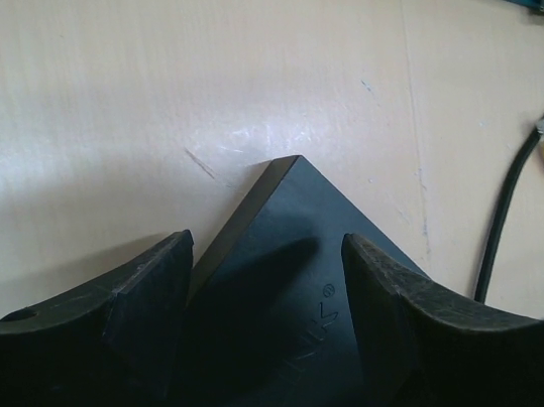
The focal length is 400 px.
depth of pixel (505, 169)
Give it in inches. Leave out the unit.
9.7

Roughly how far is pixel (234, 238) from pixel (455, 98) in the actual scene in inches? Leave out the unit.
6.4

For pixel (234, 238) and pixel (314, 115), which is farther from the camera?
pixel (314, 115)

What distance is pixel (135, 201) from the camera at in inches? Leave out the unit.
6.0

Calculate the distance from pixel (485, 150) to pixel (135, 201). Give it in inches. Leave out the unit.
8.1

If I'm looking through this camera, how far away is pixel (485, 150) in inches? Leave out the unit.
9.3

Compared with pixel (146, 161), is pixel (455, 98) farther from the camera? Yes or no?
yes

Estimate the real-world distance between pixel (146, 161) and pixel (505, 169). Give it in inches. Leave out the unit.
8.6

